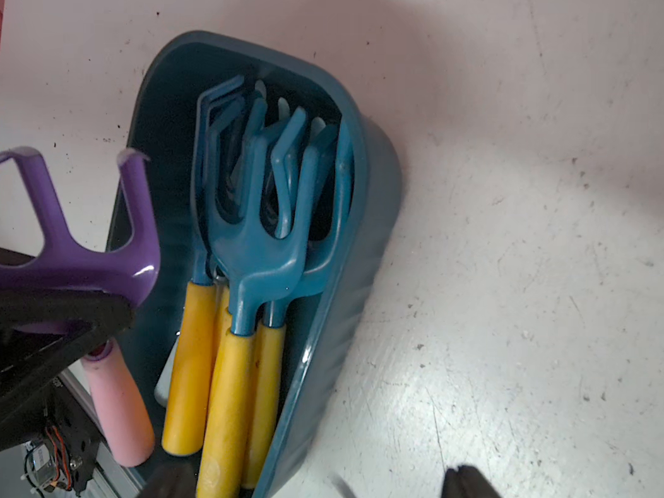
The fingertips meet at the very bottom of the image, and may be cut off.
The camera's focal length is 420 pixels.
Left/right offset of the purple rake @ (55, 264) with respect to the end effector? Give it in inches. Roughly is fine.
5 left
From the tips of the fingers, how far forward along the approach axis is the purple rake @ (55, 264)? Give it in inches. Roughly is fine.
4
